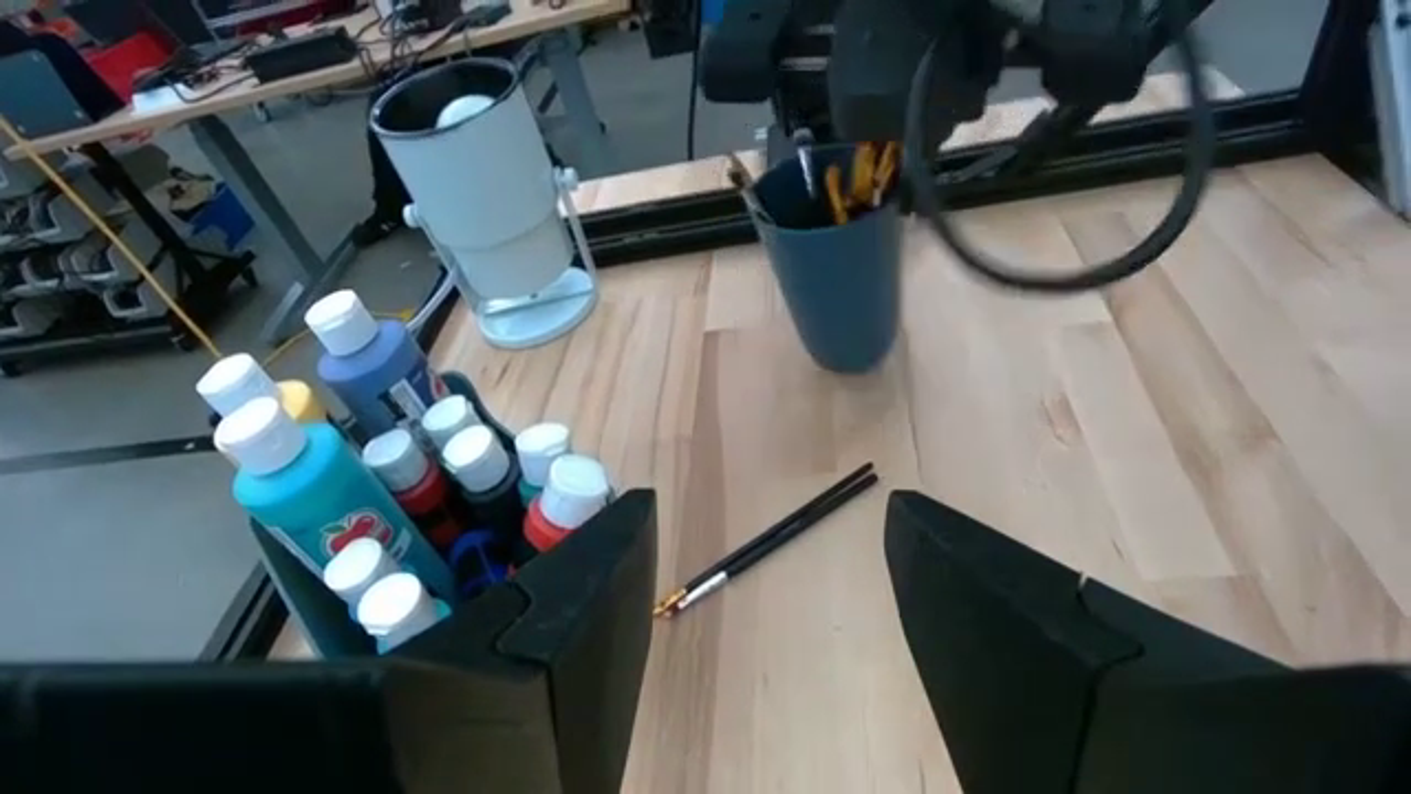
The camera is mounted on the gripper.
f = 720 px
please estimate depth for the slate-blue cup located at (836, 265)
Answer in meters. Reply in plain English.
It's 0.390m away.
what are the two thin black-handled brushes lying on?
the wooden tabletop
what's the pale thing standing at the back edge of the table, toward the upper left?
it's a pale, open-topped cylinder held on a stand with a round base.
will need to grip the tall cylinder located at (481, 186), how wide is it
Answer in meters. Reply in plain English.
0.107m, roughly.
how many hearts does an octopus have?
an octopus has three hearts.
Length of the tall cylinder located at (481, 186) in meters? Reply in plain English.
That's around 0.218m.
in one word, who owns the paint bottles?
unknown
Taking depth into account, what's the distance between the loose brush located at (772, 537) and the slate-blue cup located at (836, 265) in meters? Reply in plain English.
Around 0.154m, point to point.
